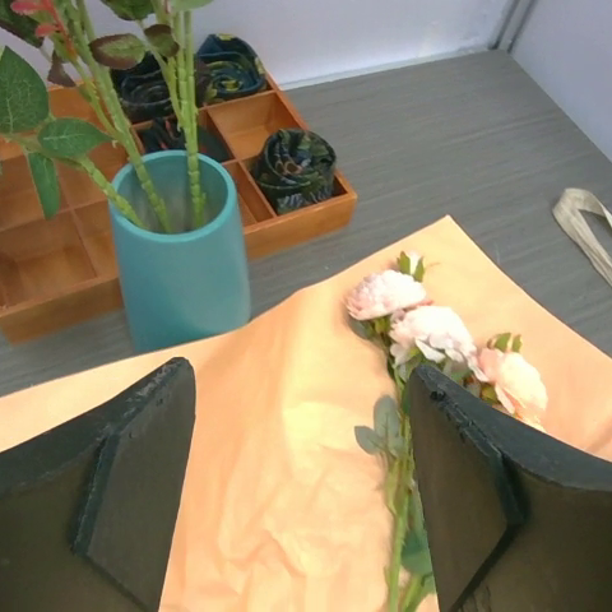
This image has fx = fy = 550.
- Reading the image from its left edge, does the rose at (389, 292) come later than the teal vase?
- Yes.
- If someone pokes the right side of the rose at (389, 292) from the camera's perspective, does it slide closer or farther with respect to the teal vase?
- Closer.
